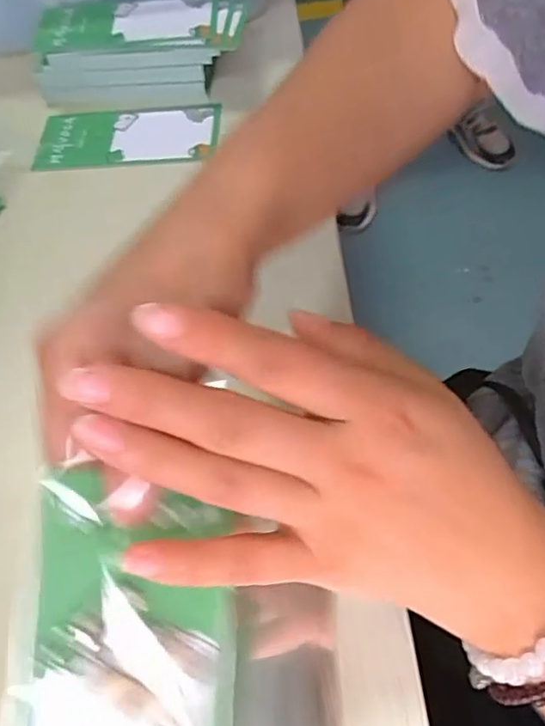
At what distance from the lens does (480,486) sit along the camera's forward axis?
0.197 metres

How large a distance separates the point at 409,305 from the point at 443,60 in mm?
933

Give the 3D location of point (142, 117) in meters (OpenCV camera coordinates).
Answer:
(-0.098, -0.184, 0.453)

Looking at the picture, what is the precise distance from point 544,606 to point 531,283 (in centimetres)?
111.0

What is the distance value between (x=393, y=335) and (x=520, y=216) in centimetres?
31.6

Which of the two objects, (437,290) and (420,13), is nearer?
(420,13)

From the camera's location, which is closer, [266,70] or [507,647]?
[507,647]

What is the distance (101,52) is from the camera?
0.442 m

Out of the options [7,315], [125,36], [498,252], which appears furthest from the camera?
[498,252]

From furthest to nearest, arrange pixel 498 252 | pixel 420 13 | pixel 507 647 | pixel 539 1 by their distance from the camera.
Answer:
pixel 498 252
pixel 420 13
pixel 539 1
pixel 507 647

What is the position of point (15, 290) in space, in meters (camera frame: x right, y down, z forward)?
(-0.169, -0.047, 0.391)

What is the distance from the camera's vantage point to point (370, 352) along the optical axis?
21.6 centimetres

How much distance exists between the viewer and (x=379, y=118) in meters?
0.273

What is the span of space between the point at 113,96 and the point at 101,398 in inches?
14.58

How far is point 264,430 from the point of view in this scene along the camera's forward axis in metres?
0.182

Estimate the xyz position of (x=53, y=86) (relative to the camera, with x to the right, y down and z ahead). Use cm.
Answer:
(-16.7, -21.1, 45.9)

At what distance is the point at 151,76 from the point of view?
0.451 metres

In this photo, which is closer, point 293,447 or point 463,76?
point 293,447

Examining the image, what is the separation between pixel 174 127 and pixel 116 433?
0.331 metres

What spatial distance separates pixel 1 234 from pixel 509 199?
3.210 ft

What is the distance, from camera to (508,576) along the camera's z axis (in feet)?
0.639

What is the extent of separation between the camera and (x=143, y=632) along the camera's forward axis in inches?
7.72

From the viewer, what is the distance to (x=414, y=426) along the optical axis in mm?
192
